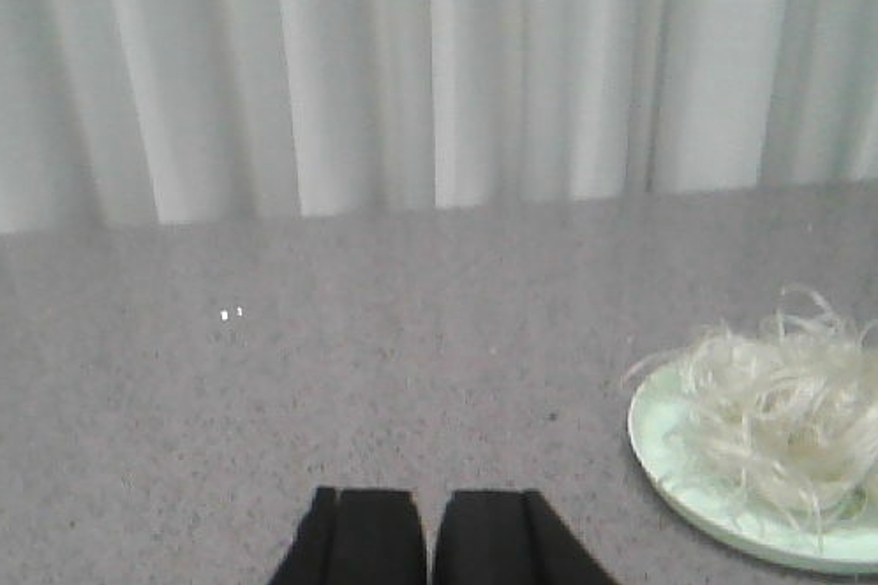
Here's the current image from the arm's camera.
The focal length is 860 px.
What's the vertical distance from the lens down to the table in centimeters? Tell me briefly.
The camera is at 31.8 cm.

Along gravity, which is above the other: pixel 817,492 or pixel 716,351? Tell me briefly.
Pixel 716,351 is higher.

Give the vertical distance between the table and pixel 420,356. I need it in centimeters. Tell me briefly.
It's 0.0 cm up.

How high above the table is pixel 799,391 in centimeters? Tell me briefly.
It's 6.9 cm up.

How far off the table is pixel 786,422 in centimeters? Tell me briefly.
Its height is 5.7 cm.

